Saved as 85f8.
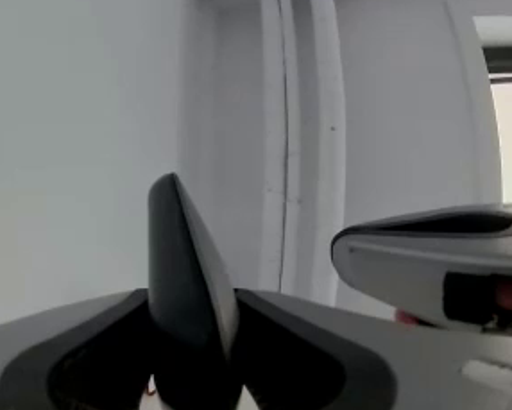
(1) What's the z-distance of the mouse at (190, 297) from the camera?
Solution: 8.1 cm
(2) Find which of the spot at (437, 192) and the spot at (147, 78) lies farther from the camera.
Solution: The spot at (437, 192)
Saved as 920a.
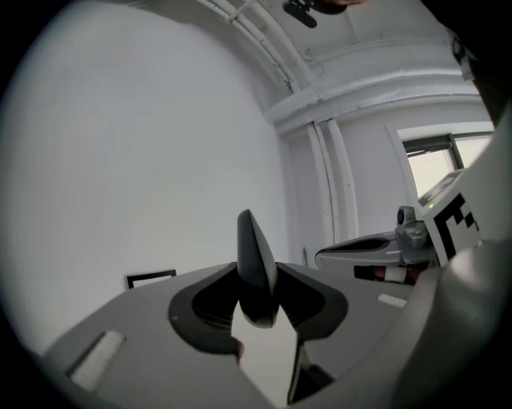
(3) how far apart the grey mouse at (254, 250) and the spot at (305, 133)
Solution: 148.6 cm
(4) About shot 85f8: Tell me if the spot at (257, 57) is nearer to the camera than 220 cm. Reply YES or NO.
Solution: YES
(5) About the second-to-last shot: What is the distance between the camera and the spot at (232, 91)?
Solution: 116.9 cm
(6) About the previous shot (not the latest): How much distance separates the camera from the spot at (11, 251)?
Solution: 38.7 cm
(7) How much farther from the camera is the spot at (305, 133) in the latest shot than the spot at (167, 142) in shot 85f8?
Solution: 34.2 cm
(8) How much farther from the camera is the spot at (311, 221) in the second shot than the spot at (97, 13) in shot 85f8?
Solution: 65.0 cm
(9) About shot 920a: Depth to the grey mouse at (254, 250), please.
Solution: 9.1 cm
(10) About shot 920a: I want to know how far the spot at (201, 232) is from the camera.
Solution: 43.3 cm
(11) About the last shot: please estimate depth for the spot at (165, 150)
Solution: 35.1 cm
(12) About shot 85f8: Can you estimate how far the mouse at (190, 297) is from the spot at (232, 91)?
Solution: 121.9 cm
